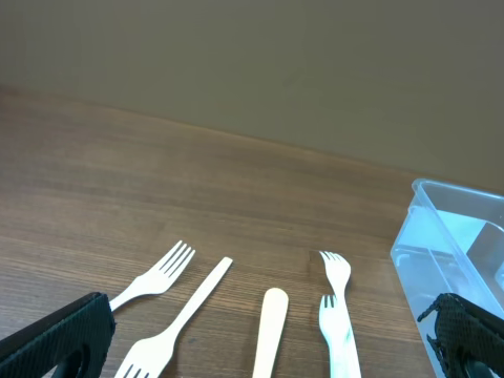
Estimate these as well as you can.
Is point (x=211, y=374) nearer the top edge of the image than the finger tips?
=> No.
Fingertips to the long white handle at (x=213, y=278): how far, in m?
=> 0.237 meters from the fingertips.
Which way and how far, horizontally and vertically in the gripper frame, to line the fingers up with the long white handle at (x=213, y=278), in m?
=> You'd move 0.058 meters left and 0.143 meters down.
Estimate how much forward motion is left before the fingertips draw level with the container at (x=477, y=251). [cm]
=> Around 27.1 centimeters to go.
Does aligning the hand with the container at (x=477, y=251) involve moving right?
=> yes
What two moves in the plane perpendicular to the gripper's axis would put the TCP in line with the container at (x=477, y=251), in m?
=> Move 0.248 meters right and 0.179 meters down.
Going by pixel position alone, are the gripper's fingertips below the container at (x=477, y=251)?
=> Yes.
